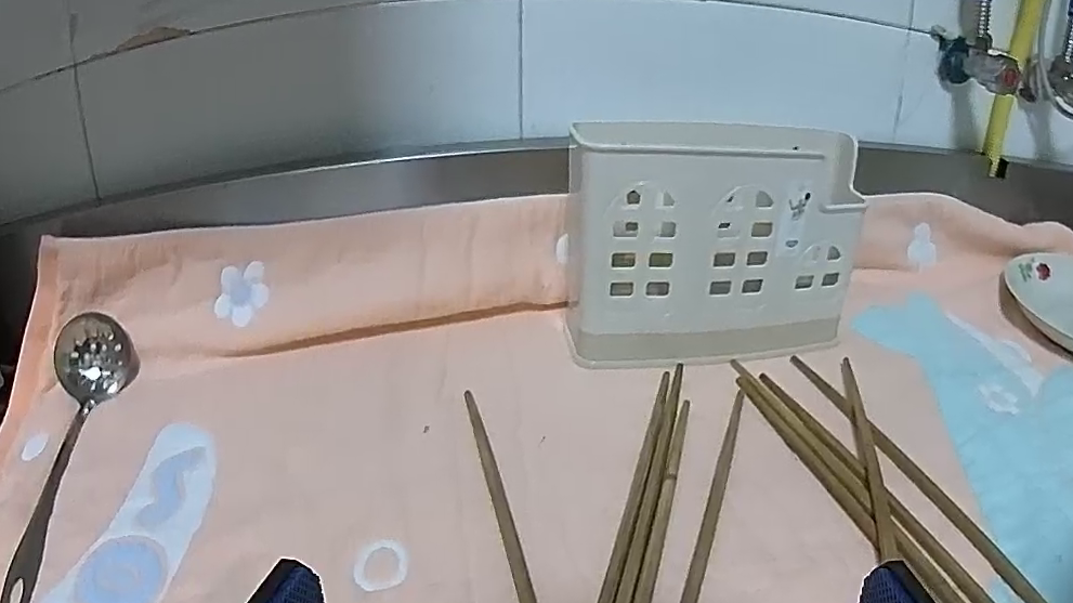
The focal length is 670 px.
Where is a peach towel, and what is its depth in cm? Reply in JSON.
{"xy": [326, 438], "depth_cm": 35.1}
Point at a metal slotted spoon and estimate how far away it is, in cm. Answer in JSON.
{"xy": [77, 417], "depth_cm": 35.3}
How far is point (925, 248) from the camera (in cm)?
54.9
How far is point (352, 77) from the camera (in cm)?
40.1
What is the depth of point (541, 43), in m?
0.42
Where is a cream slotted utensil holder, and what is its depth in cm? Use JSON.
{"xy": [710, 260], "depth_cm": 38.9}
